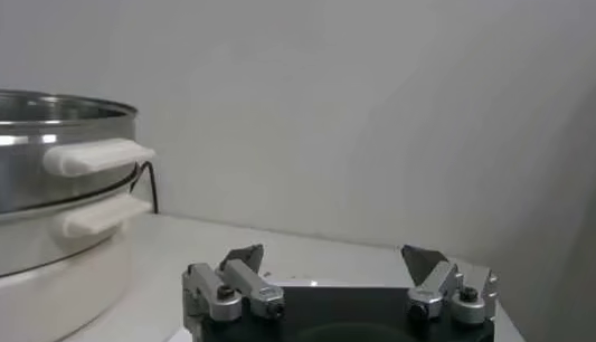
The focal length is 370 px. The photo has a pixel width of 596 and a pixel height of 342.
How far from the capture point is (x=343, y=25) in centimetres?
58.6

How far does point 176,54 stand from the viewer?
2.107 feet

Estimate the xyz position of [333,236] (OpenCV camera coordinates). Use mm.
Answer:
(66, 119, 670)

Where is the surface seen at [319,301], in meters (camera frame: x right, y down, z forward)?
(0.009, 0.055, 0.155)

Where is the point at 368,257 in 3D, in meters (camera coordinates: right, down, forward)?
(0.123, 0.150, 0.633)

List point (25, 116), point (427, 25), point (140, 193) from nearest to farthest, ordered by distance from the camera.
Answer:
point (25, 116), point (427, 25), point (140, 193)

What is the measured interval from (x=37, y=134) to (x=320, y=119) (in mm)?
413

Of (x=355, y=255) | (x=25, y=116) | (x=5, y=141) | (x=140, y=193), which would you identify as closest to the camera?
(x=5, y=141)

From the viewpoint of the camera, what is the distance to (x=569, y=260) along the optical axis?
2.008 ft

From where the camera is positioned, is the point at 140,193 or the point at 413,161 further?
the point at 140,193

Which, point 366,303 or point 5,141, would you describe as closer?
point 366,303

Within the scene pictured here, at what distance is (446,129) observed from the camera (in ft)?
1.96

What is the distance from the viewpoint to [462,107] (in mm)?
584

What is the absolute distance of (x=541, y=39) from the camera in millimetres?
542

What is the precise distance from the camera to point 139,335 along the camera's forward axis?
1.305 ft

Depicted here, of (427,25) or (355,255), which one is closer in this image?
(427,25)

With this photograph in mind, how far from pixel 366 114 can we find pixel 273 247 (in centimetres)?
27.5

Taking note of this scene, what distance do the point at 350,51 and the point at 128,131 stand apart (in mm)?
364

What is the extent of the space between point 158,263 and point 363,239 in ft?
1.13

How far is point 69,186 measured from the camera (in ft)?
1.09

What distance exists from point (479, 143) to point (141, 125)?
23.43 inches

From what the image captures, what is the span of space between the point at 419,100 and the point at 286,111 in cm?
22.4

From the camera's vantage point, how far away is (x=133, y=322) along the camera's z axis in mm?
416
